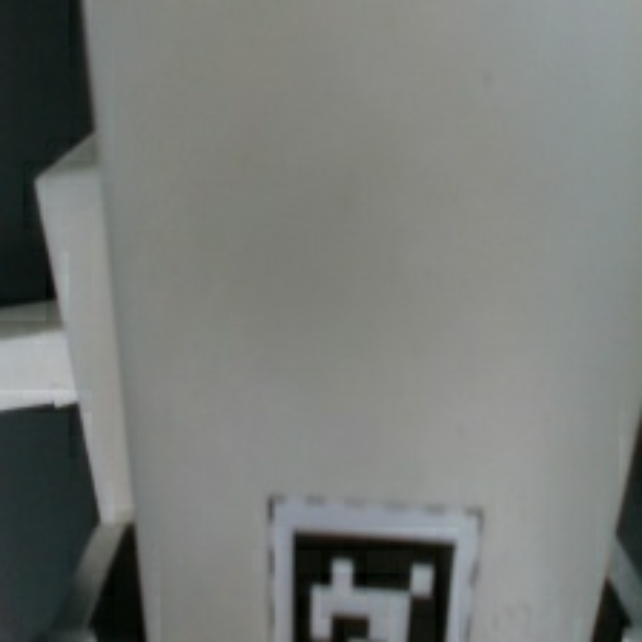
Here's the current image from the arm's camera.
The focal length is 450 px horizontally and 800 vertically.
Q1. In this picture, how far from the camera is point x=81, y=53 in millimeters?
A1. 214 mm

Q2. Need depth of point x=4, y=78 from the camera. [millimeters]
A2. 216 mm

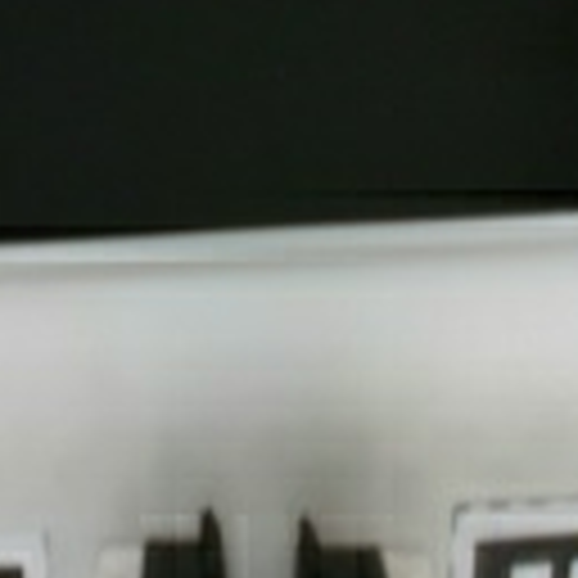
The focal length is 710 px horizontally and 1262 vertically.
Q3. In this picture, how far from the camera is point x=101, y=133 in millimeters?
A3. 153 mm

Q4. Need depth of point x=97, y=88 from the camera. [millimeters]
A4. 151 mm

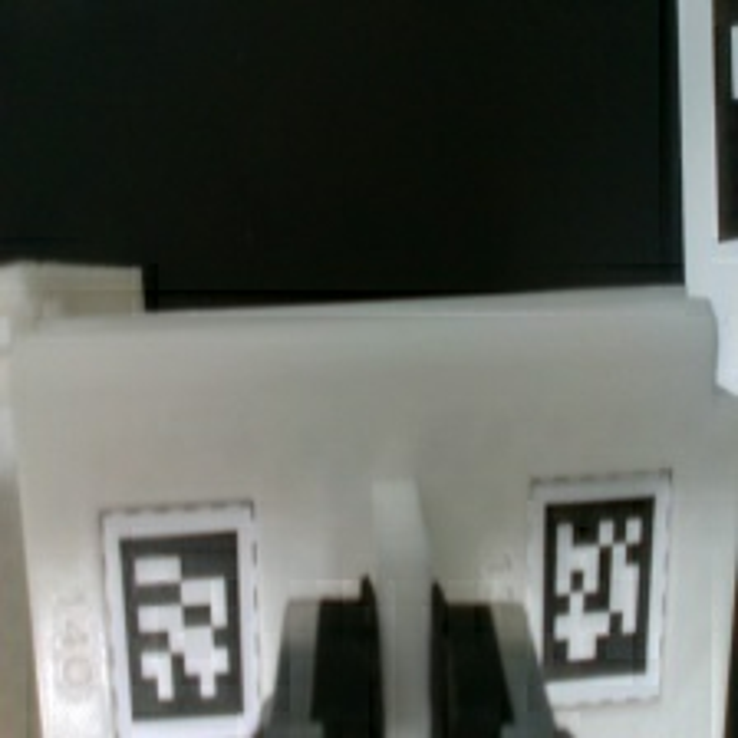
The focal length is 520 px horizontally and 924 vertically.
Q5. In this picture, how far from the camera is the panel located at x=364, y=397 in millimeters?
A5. 85 mm

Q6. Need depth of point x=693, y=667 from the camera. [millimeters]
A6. 93 mm

